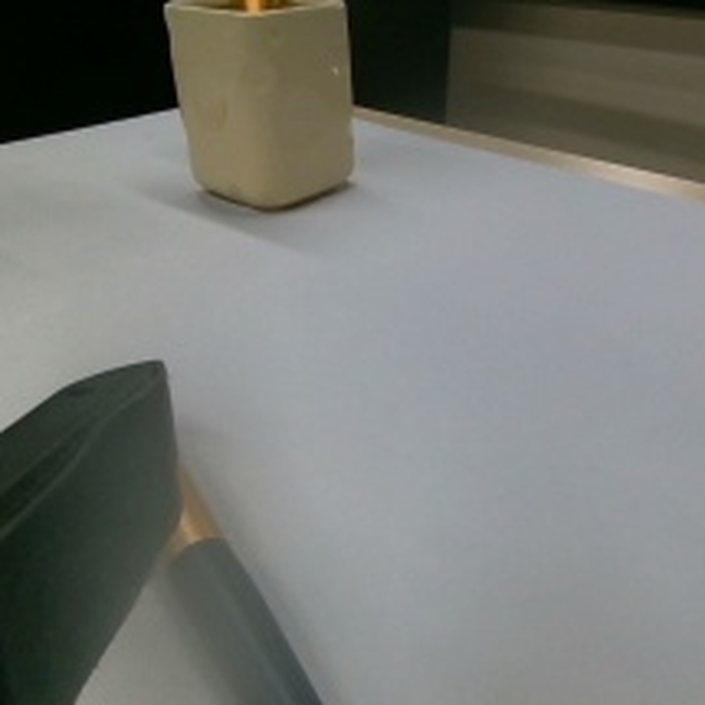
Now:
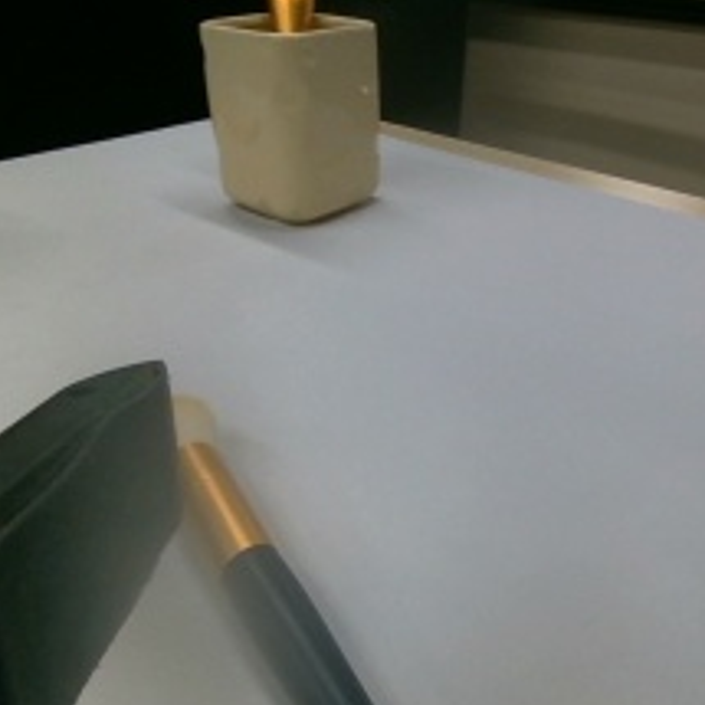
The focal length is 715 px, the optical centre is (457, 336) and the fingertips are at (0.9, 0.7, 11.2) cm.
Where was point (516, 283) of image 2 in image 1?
[494, 267]
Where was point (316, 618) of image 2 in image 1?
[266, 613]
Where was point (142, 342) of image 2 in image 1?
[111, 333]
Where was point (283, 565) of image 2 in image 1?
[234, 559]
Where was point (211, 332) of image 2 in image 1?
[177, 321]
